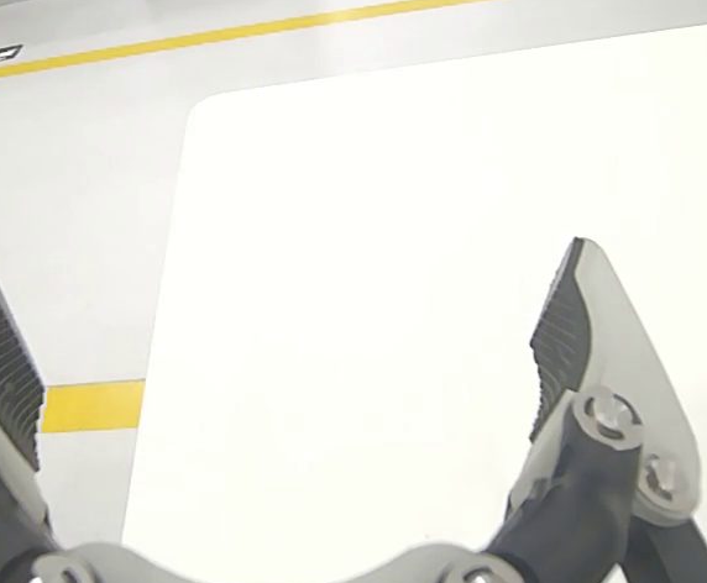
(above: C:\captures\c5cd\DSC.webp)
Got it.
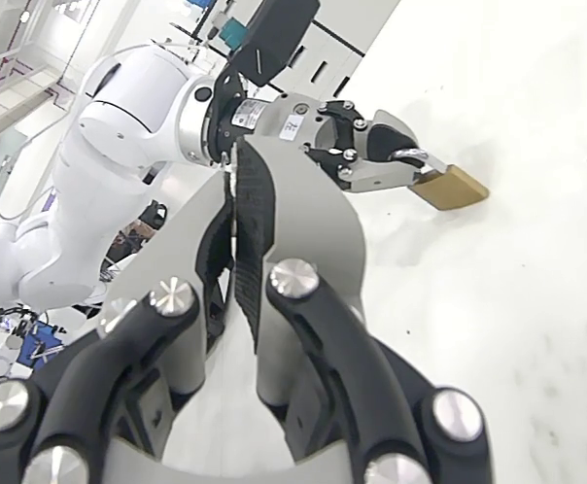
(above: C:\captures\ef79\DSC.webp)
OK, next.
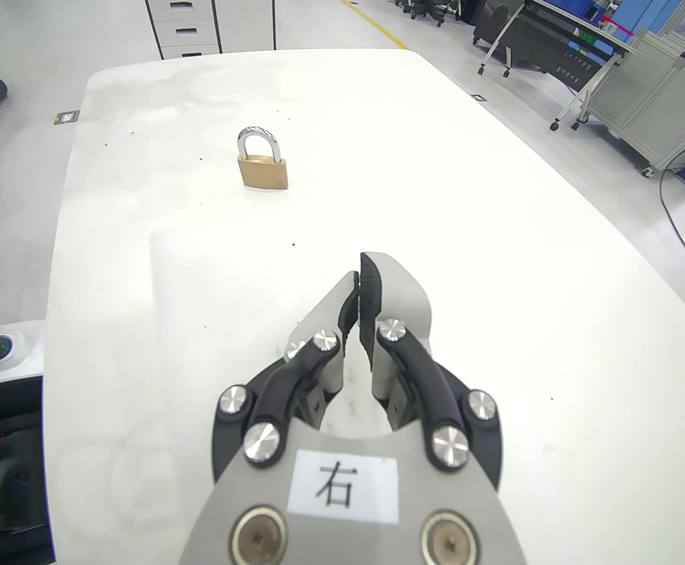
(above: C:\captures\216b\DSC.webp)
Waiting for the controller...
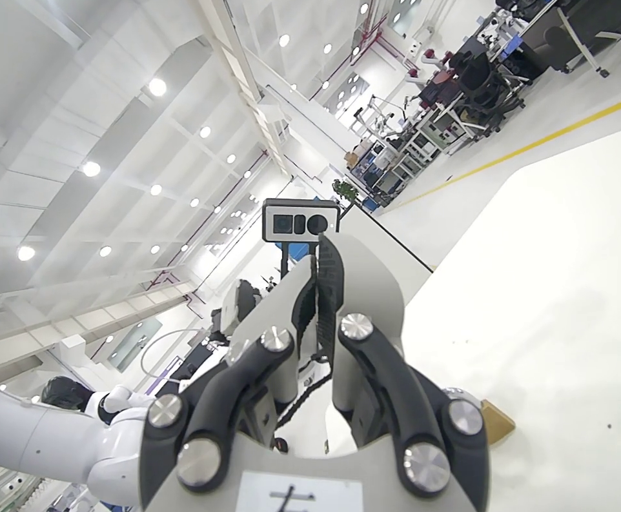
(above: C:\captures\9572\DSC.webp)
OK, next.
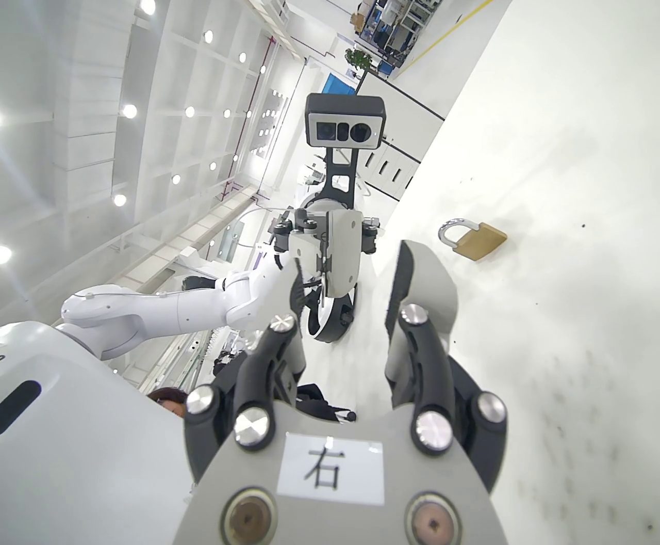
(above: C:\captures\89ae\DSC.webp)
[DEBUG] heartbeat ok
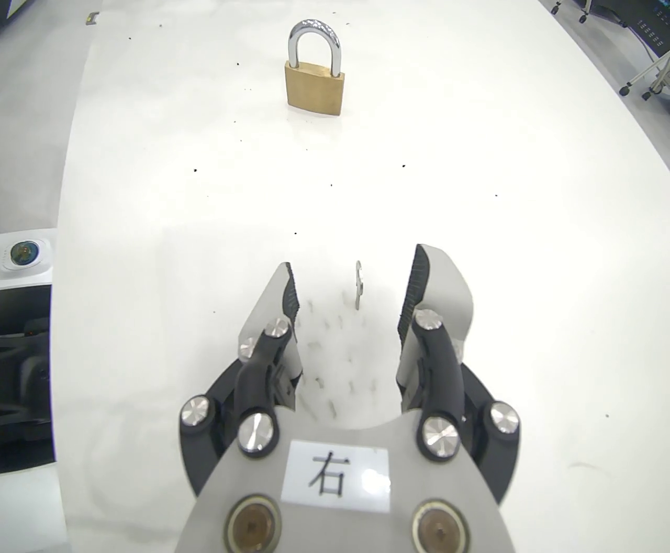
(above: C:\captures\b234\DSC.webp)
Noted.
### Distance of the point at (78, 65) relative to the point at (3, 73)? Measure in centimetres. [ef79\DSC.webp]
roughly 99 cm

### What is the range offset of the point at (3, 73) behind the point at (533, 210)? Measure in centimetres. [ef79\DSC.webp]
The point at (3, 73) is 487 cm farther back.

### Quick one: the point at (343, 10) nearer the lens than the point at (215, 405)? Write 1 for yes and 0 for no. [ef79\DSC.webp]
0

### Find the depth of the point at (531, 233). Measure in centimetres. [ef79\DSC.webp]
About 30 cm.

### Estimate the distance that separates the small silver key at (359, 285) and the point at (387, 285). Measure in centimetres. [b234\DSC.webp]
That's roughly 2 cm.

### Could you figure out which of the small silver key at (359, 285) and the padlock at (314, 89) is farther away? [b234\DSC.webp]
The padlock is farther.

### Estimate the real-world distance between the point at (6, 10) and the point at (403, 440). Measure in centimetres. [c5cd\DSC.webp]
Around 299 cm.

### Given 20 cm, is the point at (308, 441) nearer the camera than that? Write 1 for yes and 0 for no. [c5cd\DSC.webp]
0

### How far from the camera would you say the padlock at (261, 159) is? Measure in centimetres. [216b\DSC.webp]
25 cm or so.

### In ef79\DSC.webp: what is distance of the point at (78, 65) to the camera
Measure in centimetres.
537 cm.

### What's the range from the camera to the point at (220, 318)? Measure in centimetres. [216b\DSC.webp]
Somewhere near 19 cm.

